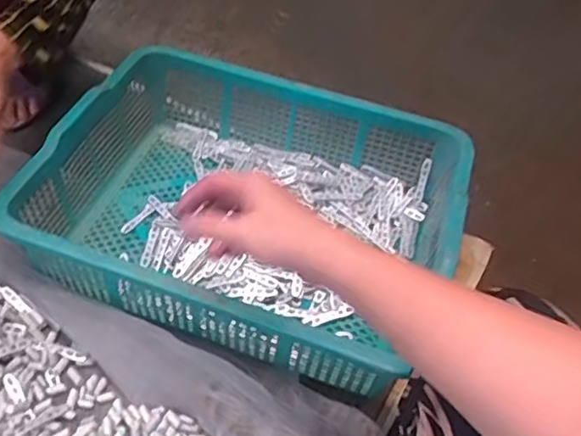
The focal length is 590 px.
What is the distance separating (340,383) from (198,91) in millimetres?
471

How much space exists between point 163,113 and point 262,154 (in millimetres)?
170

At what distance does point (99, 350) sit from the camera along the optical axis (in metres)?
0.617

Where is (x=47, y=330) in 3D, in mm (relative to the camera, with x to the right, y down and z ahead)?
(-273, 126, 653)

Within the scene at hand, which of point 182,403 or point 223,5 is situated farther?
point 223,5

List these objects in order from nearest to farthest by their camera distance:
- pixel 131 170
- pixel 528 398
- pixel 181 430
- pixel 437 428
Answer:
pixel 528 398 → pixel 437 428 → pixel 181 430 → pixel 131 170

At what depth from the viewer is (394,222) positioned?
81.8 cm

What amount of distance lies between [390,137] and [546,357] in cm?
50.1

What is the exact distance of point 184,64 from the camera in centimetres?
84.2

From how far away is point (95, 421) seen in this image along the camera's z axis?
595 mm

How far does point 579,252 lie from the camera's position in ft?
4.896

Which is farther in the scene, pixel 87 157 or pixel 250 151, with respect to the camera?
pixel 250 151

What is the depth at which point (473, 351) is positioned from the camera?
1.204ft

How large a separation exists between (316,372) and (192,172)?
34.7 centimetres

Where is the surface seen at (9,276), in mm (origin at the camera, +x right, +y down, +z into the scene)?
(-323, 67, 667)

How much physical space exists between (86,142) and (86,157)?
0.063 feet

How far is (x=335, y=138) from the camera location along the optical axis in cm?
84.4

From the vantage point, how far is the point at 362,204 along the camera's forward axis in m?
0.819

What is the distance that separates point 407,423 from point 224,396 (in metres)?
0.196

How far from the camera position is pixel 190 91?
875mm

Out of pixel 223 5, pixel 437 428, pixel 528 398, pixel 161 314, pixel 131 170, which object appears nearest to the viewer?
pixel 528 398

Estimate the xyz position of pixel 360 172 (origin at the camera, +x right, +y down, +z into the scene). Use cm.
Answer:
(10.0, -6.5, 85.5)
